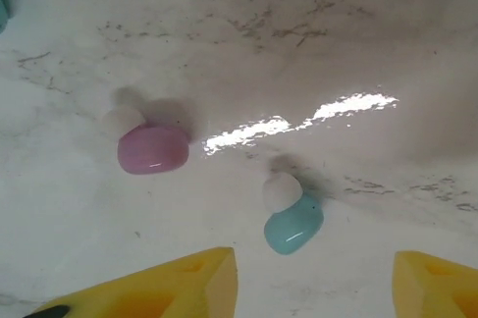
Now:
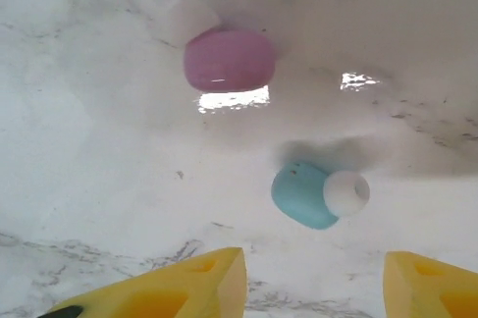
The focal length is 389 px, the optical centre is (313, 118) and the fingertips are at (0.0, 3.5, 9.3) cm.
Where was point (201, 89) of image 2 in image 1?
[132, 173]
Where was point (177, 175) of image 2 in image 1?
[135, 234]
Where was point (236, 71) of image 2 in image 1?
[154, 159]
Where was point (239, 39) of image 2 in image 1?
[155, 135]
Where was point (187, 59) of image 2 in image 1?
[120, 151]
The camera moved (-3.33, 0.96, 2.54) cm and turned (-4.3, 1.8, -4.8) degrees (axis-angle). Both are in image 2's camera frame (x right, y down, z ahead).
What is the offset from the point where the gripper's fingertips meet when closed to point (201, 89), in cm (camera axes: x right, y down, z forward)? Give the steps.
Same point in image 1: (132, 173)
Lens distortion: small
Without the rotation = (132, 173) rotated by (4.3, -1.8, 4.8) degrees = (115, 128)
Disparity in x = 115 − 201 = -86 px
Pixels from centre = 115 − 313 = -198 px
Depth = (focal length × move right − pixels from centre × move ahead) / disparity = (389 × (-3.33) − (-198) × 2.54) / (-86) = (-1295.37 − (-502.92)) / (-86) = -792.45 / (-86) = 9.2 cm
Right of the camera = (x − centre x) × depth / focal length = (201 − 313) × 9.2 / 389 = -2.6 cm
Down from the camera = (y − centre y) × depth / focal length = (89 − 118) × 9.2 / 389 = -0.7 cm
Offset = (right, down, depth) − fingertips = (-2.6, -0.7, 9.2) − (0.0, 3.5, 9.3) = (-2.6, -4.2, -0.1) cm
Between the fingers? no
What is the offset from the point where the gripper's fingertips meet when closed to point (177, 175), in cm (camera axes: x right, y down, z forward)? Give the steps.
Same point in image 1: (135, 234)
Lens distortion: small
Without the rotation = (135, 234) rotated by (4.3, -1.8, 4.8) degrees = (115, 189)
Disparity in x = 115 − 177 = -62 px
Pixels from centre = 115 − 313 = -198 px
Depth = (focal length × move right − pixels from centre × move ahead) / disparity = (389 × (-3.33) − (-198) × 2.54) / (-62) = (-1295.37 − (-502.92)) / (-62) = -792.45 / (-62) = 12.8 cm
Right of the camera = (x − centre x) × depth / focal length = (177 − 313) × 12.8 / 389 = -4.5 cm
Down from the camera = (y − centre y) × depth / focal length = (175 − 118) × 12.8 / 389 = 1.9 cm
Offset = (right, down, depth) − fingertips = (-4.5, 1.9, 12.8) − (0.0, 3.5, 9.3) = (-4.5, -1.6, 3.5) cm
Between the fingers? no
